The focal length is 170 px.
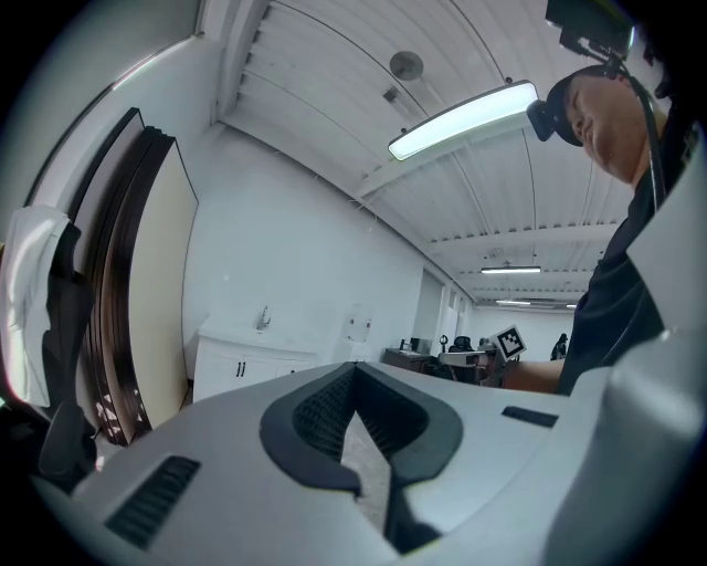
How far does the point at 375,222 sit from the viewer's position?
8.836 feet

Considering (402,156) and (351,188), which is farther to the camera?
(351,188)

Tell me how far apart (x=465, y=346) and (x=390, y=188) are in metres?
2.772

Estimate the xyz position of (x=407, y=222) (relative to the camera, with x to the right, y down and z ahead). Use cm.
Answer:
(95.5, -107.9, 287.9)

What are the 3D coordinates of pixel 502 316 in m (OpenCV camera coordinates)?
(4.889, 1.149, 4.450)

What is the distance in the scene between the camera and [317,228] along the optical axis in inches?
80.87

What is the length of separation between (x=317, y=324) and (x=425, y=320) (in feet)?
10.149

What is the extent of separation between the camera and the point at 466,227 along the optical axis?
8.152ft

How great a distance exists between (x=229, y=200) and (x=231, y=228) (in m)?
0.306

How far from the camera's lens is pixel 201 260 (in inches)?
49.84

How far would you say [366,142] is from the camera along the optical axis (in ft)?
5.059

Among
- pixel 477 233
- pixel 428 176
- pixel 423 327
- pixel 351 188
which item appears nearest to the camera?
pixel 428 176

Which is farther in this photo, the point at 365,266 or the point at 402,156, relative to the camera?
the point at 365,266

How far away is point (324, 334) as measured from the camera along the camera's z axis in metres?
2.083

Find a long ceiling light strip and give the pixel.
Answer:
[464, 121]

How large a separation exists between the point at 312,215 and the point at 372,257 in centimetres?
114.1

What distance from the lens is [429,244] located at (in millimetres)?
3371

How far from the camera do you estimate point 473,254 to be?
3272 millimetres
